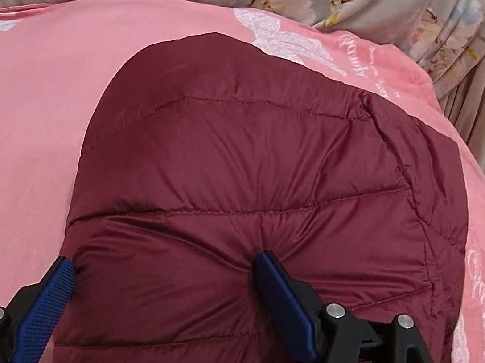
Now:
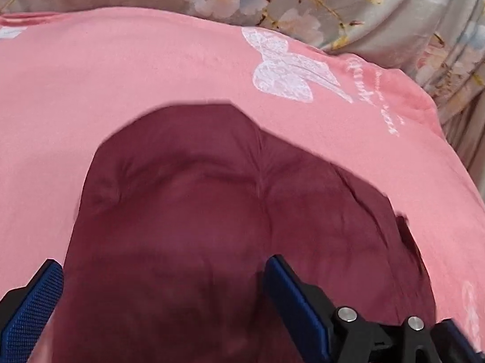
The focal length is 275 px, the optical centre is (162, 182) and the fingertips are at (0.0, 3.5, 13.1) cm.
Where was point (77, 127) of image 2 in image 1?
[74, 110]
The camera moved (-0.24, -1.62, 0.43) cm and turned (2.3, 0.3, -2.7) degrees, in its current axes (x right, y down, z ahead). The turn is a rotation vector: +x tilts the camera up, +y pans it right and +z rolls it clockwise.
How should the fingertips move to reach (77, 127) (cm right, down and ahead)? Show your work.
Match in image 1: (74, 110)
Lens distortion: too large to triangulate
Depth by eye ≈ 30.5 cm
Right of the camera ≈ -9.9 cm
Down from the camera ≈ -6.4 cm
Offset = (right, down, depth) − fingertips = (-9.9, -6.4, 30.5) − (0.0, 3.5, 13.1) = (-9.9, -9.9, 17.4) cm
Between the fingers? no
